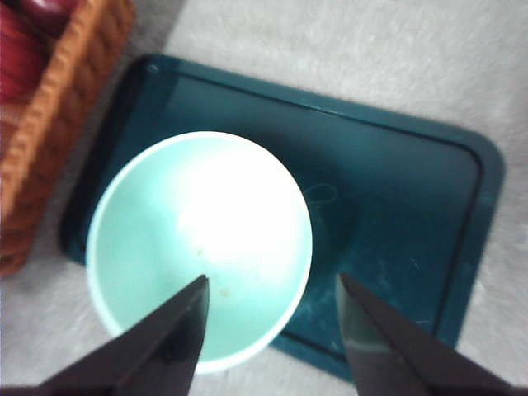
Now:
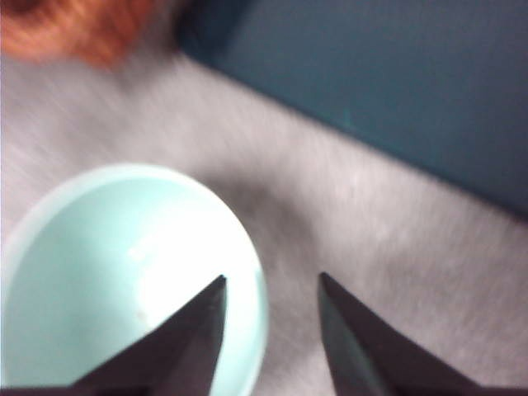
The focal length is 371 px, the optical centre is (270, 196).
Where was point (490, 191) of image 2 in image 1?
[329, 363]
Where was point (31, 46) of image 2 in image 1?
out of view
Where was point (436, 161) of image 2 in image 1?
[286, 339]
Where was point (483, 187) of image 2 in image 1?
[324, 360]
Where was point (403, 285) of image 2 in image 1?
out of view
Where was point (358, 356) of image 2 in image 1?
on the gripper
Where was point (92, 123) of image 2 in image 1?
[6, 326]
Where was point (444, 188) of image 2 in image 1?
[297, 359]
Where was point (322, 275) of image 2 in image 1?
on the gripper
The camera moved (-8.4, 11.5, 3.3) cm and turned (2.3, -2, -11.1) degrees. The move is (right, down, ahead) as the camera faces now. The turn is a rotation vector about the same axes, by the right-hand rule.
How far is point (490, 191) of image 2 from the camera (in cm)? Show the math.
Match in image 1: (329, 363)
Lens distortion: small
Corrected for the turn = (329, 363) rotated by (-2.3, 2, 11.1) degrees = (308, 392)
Disparity in y = 392 − 191 = 201 px
Pixels from centre = 392 − 196 = 196 px
Depth = (focal length × move down − pixels from centre × move ahead) ÷ disparity = (371 × 11.5 − 196 × 3.3) ÷ 201 = (4266.5 − 646.8) ÷ 201 = 3619.7 ÷ 201 = 18.0 cm
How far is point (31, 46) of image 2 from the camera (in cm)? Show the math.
Match in image 1: out of view, so can't triangulate
Depth ≈ 18.2 cm
